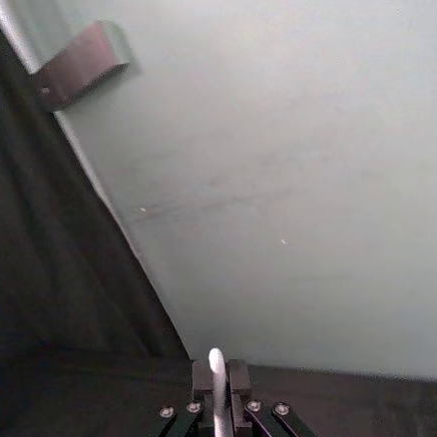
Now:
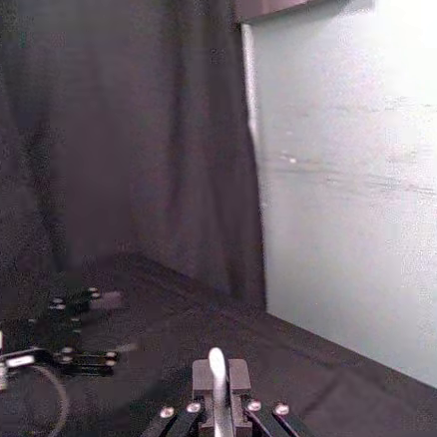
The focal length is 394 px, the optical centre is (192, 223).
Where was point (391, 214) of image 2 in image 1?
[231, 226]
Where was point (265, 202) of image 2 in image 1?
[140, 251]
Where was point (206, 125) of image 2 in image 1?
[57, 207]
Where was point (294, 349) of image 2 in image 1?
[168, 383]
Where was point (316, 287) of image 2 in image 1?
[210, 308]
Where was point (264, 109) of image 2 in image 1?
[103, 174]
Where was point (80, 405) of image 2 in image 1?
out of view
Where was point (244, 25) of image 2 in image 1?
[56, 112]
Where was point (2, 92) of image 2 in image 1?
out of view
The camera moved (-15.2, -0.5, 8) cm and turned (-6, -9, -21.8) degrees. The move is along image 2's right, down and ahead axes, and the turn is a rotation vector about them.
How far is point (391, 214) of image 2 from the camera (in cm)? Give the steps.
Same point in image 1: (231, 226)
Lens distortion: small
Without the rotation = (231, 226) rotated by (6, 9, 21.8) degrees = (298, 212)
Parallax in x = 298 − 391 = -93 px
Pixels from centre = 298 − 192 = 106 px
Depth = (focal length × move right − pixels from centre × move ahead) / parallax = (394 × (-15.2) − 106 × 8) / (-93) = (-5988.8 − 848) / (-93) = -6836.8 / (-93) = 73.5 cm
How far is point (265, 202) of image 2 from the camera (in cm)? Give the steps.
Same point in image 1: (140, 251)
Lens distortion: small
Without the rotation = (140, 251) rotated by (6, 9, 21.8) degrees = (202, 201)
Parallax in x = 202 − 265 = -63 px
Pixels from centre = 202 − 192 = 10 px
Depth = (focal length × move right − pixels from centre × move ahead) / parallax = (394 × (-15.2) − 10 × 8) / (-63) = (-5988.8 − 80) / (-63) = -6068.8 / (-63) = 96.3 cm
